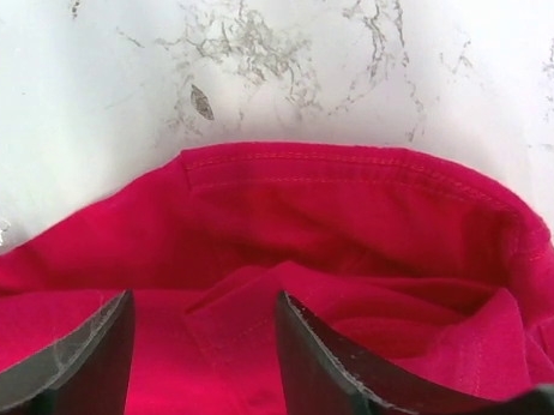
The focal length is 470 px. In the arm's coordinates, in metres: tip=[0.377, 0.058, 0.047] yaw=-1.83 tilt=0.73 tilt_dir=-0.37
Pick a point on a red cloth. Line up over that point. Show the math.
Red cloth: pixel (410, 251)
Going straight down, the gripper lands at: (198, 288)
Gap right in the picture: about 0.076 m
Gap up in the picture: about 0.014 m
Picture right, in the arm's axes = (cos(yaw), sin(yaw)) = (cos(-1.83), sin(-1.83)) = (-0.256, -0.967)
Picture up, in the arm's axes = (-sin(yaw), cos(yaw)) = (0.967, -0.256)
Move = gap right * picture right + gap up * picture up = 0.076 * (-0.256, -0.967) + 0.014 * (0.967, -0.256) = (-0.006, -0.077) m
New position = tip + move = (0.377, 0.058) + (-0.006, -0.077) = (0.371, -0.019) m
Length of the move = sqrt((-0.006)^2 + (-0.077)^2) = 0.077 m
Already lined up (within 0.02 m)? 0.077 >= 0.02, so no
